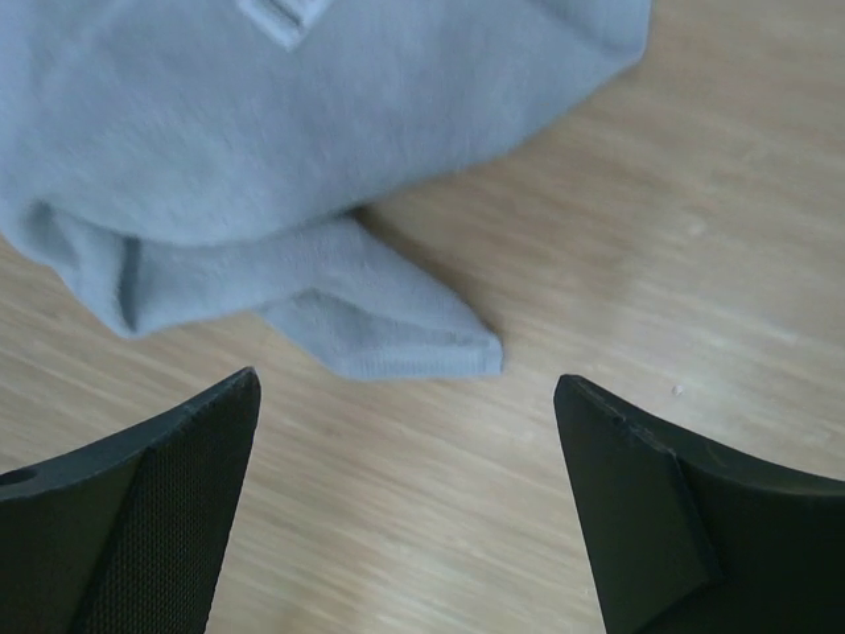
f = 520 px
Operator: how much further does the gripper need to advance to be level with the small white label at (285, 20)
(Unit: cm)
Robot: Approximately 14 centimetres.
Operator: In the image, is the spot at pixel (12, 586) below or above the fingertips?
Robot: The spot at pixel (12, 586) appears below the fingertips in the image.
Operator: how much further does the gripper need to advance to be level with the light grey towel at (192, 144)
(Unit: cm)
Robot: Approximately 10 centimetres.
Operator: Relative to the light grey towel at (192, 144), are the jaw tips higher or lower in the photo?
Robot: The jaw tips are lower in the photo.
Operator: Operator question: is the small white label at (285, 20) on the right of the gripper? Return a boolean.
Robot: False
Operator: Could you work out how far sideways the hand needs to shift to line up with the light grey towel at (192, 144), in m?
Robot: Should be 0.09 metres to the left.
